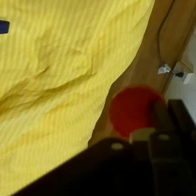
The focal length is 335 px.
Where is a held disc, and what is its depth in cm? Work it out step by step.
Location: (132, 111)
Edges: (109, 120), (162, 97)
Apparent span = √((162 - 109)² + (120 - 97)²) = 58 px
Real span ≈ 3.0 cm
Depth = focal length · real span / apparent span = 335 · 3.0 / 58 = 17.3 cm
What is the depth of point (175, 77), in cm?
193.7
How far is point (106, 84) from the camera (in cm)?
58.4
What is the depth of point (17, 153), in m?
0.56
